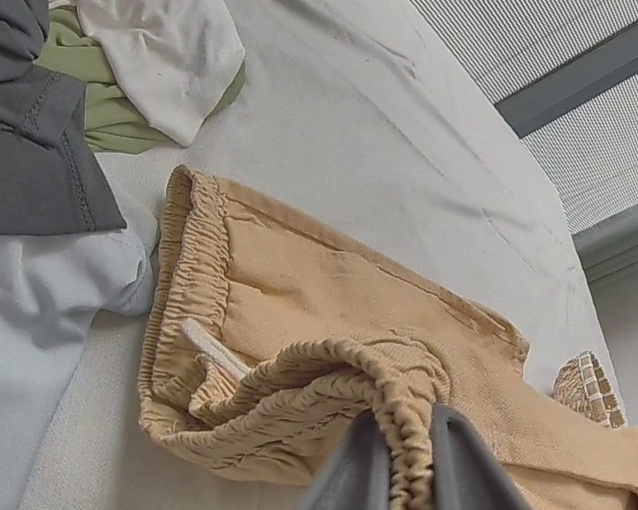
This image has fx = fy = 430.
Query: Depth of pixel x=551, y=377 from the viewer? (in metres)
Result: about 0.615 m
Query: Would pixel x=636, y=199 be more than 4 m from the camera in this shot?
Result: nope
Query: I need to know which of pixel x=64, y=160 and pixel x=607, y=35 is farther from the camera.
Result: pixel x=607, y=35
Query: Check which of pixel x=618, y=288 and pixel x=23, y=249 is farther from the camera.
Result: pixel x=618, y=288
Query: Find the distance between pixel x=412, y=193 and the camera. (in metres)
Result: about 0.505 m
